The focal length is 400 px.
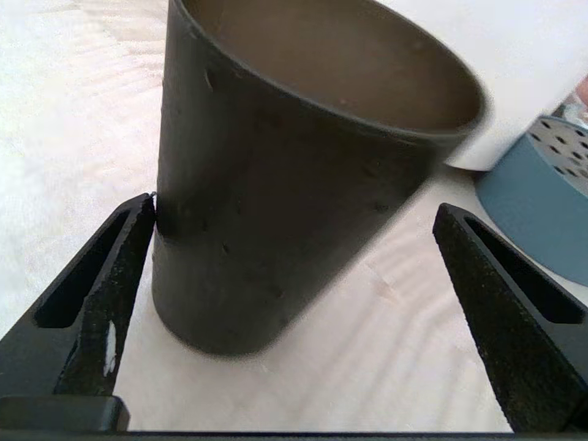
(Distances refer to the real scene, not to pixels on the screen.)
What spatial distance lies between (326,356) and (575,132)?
0.27 metres

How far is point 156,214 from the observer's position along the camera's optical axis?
124 mm

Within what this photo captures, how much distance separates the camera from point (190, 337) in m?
0.15

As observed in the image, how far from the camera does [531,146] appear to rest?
26.6 cm

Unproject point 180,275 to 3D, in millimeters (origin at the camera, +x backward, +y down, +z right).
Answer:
(-125, 18, -37)

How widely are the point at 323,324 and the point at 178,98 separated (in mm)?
125

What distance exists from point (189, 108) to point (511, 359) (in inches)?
3.48

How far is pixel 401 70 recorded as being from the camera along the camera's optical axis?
0.12 metres

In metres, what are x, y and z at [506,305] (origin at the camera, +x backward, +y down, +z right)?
(-0.090, 0.019, 0.046)

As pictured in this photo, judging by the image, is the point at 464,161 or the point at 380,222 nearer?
the point at 380,222

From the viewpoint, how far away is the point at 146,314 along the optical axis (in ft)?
0.50

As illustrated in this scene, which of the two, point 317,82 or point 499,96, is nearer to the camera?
point 317,82

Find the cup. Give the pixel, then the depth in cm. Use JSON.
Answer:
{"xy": [284, 214], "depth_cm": 9.2}

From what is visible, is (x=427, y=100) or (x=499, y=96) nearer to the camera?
(x=427, y=100)

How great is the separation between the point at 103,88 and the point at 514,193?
0.27 m

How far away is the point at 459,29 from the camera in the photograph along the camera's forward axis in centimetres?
22.3

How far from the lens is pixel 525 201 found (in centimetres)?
26.6

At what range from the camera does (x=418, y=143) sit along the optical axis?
0.08 m
